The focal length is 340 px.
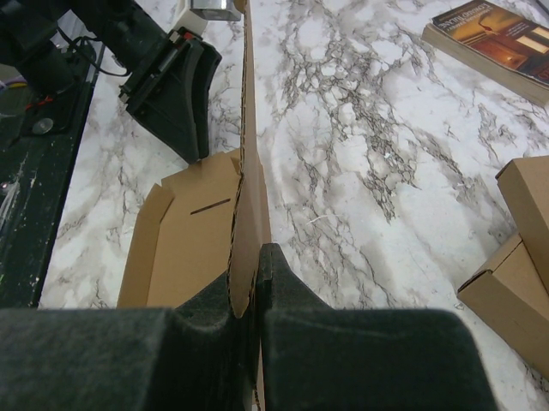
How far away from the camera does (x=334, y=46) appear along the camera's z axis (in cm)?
51.9

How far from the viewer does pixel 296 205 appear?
380 mm

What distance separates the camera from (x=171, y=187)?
0.401 meters

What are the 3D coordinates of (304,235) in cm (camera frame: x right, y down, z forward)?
(3.0, 3.0, 36.1)

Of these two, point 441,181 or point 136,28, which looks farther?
point 441,181

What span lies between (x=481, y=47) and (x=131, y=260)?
51.9 centimetres

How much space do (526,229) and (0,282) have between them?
0.512 meters

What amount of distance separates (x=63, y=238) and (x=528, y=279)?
18.06 inches

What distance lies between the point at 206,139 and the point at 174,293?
0.580 ft

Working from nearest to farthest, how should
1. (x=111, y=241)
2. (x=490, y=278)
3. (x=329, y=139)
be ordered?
(x=490, y=278) → (x=111, y=241) → (x=329, y=139)

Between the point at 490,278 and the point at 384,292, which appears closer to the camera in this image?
the point at 490,278

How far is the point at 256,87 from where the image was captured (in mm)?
486

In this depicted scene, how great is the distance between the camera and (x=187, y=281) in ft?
1.066

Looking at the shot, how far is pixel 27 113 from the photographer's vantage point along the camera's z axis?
1.621 feet

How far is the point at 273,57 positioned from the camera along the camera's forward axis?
0.517m

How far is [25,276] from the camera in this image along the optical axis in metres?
0.365

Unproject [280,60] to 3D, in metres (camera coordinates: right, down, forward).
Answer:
(0.007, -0.224, 0.512)

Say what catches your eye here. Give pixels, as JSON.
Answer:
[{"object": "lid", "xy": [250, 128]}]
